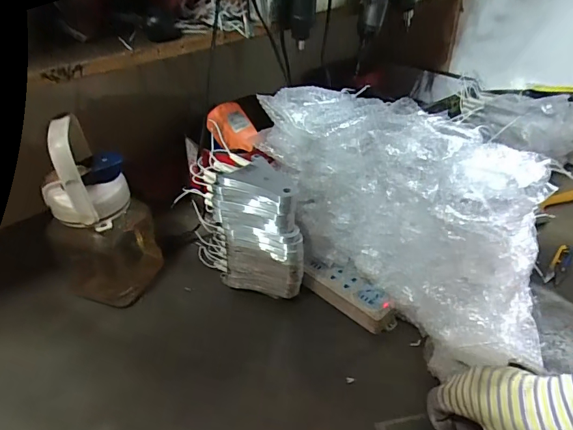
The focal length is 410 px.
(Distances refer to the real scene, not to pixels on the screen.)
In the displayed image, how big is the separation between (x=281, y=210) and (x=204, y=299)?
7.38 inches

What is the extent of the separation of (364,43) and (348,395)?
589 millimetres

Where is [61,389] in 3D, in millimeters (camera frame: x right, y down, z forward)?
(-255, 197, 470)

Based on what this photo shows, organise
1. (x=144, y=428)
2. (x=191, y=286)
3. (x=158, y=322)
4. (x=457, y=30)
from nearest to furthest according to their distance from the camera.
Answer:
1. (x=144, y=428)
2. (x=158, y=322)
3. (x=191, y=286)
4. (x=457, y=30)

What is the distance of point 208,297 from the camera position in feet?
1.91

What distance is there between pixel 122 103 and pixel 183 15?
12.41 inches

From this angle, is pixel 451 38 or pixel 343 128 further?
pixel 451 38

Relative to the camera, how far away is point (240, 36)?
21.79 inches

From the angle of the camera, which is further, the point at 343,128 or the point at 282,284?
the point at 282,284

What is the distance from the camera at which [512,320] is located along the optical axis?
0.39 metres

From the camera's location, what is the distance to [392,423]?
44.5 cm

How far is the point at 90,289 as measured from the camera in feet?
1.90

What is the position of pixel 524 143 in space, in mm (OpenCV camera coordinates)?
(451, -136, 787)

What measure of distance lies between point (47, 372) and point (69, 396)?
52mm

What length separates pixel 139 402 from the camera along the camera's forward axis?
1.497ft

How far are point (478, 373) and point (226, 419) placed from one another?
263 millimetres

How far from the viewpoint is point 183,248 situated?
66.5 cm

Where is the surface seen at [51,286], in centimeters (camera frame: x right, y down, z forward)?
(-33.8, 10.2, 59.6)

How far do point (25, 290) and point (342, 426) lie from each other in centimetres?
47.7

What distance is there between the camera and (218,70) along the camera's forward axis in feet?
2.29

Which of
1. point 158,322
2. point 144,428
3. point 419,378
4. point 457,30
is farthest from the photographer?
point 457,30

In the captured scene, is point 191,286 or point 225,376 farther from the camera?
point 191,286

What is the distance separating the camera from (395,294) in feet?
1.68
